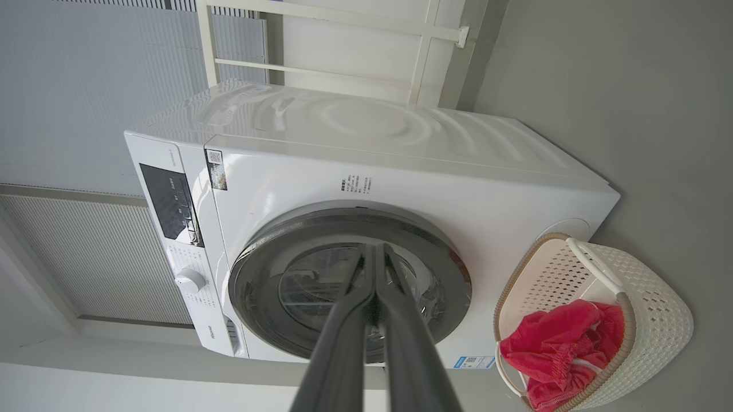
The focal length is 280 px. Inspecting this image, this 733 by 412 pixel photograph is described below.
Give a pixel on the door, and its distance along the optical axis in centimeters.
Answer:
(452, 274), 47.7 centimeters

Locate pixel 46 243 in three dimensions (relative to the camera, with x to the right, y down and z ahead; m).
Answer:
(-1.743, 0.077, 1.469)

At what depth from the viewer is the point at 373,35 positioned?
1.054 m

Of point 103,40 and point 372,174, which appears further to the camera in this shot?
point 103,40

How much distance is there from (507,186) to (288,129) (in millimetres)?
388

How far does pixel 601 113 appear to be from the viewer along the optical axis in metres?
0.562

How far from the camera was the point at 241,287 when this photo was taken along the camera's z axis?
500 mm

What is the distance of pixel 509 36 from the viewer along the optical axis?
964mm

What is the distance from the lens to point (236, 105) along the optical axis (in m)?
0.583

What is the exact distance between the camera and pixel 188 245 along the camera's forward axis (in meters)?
0.541

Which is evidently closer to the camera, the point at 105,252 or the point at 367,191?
the point at 367,191

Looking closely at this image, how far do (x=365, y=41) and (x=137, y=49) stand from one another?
88.2cm

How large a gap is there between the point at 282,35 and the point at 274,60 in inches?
3.73

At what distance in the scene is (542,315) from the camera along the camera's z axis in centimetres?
51.7

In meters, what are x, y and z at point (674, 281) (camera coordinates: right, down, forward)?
(0.467, 0.079, 0.398)

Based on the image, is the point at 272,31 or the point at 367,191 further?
the point at 272,31

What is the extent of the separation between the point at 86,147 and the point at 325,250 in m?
1.450

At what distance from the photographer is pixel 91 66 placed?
1.073m
